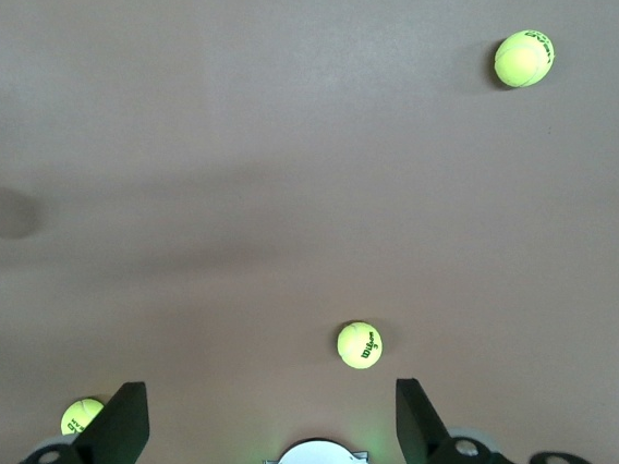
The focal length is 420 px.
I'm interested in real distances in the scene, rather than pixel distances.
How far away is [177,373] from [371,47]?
0.585m

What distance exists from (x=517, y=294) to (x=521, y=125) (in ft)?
0.864

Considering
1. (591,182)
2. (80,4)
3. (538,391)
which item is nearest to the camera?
(80,4)

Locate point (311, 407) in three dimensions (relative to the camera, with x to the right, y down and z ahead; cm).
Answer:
(0.3, 30.4, 72.6)

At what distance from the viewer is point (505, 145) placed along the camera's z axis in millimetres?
605

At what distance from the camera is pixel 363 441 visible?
0.750m

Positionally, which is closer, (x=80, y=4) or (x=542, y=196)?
(x=80, y=4)

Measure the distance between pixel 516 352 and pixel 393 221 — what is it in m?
0.316

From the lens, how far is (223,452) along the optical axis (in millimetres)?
748

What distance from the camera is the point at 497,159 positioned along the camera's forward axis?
61.1 centimetres

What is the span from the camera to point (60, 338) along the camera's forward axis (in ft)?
2.206

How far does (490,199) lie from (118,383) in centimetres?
66.9

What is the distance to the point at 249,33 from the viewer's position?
0.551m

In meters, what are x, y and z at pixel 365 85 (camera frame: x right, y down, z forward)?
(0.076, -0.200, 0.575)

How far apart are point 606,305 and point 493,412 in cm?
25.9

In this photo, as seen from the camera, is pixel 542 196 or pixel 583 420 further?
pixel 583 420

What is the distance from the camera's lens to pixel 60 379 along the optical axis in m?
0.695

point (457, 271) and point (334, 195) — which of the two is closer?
point (334, 195)

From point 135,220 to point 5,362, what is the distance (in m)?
0.344

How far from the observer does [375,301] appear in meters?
0.670

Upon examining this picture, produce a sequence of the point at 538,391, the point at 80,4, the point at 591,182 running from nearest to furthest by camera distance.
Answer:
1. the point at 80,4
2. the point at 591,182
3. the point at 538,391

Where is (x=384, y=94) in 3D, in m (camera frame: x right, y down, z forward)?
(0.102, -0.189, 0.580)

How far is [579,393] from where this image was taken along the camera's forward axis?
2.407 feet
